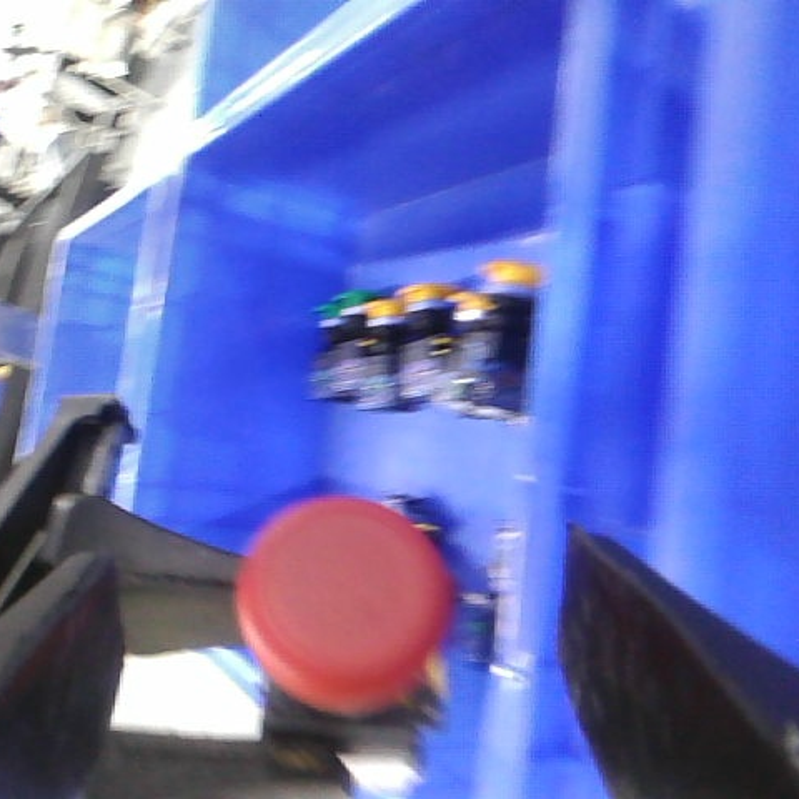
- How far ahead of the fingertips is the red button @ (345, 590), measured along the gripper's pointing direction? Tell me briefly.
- The along-axis distance from the fingertips to the red button @ (345, 590) works out to 2.3 centimetres.
